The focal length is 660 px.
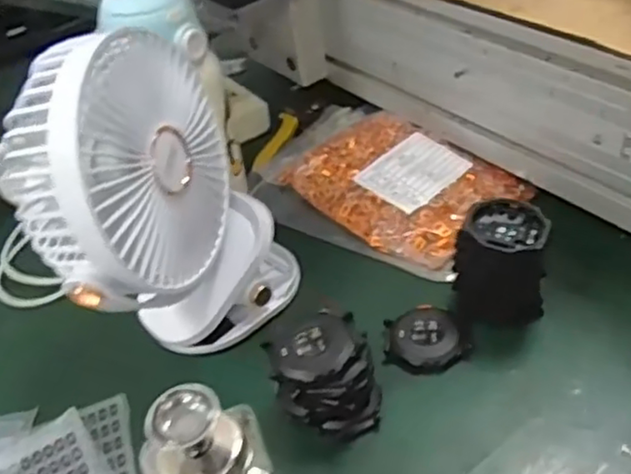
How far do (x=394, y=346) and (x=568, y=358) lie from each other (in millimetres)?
109

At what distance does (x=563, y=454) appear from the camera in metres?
0.35

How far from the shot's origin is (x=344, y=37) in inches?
23.88

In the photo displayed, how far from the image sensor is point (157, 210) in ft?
1.22

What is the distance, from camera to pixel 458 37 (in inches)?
19.17

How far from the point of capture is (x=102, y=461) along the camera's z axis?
1.260ft

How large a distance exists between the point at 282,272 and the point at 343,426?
13.6 centimetres

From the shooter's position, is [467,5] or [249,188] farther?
[249,188]

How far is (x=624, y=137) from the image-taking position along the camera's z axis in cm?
40.6

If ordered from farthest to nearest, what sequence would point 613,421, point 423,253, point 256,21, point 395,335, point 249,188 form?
point 256,21, point 249,188, point 423,253, point 395,335, point 613,421

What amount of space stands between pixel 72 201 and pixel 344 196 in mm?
245

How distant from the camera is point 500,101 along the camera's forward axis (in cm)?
48.4

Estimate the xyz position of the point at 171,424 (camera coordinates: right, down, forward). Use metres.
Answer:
(-0.057, 0.075, 0.267)

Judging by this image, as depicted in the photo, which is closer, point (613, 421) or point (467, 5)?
point (613, 421)

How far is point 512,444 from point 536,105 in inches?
9.17

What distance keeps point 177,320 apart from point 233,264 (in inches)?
2.04

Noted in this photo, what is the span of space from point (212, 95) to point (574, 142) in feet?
0.87

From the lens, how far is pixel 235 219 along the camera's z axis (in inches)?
17.61

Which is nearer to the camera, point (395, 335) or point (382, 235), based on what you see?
point (395, 335)

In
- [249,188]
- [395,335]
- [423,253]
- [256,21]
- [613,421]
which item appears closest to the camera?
[613,421]

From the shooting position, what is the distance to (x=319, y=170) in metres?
0.55

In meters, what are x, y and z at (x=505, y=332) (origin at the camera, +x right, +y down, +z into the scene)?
(0.124, 0.063, 0.424)

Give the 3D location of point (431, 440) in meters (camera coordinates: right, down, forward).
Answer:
(0.066, 0.116, 0.373)
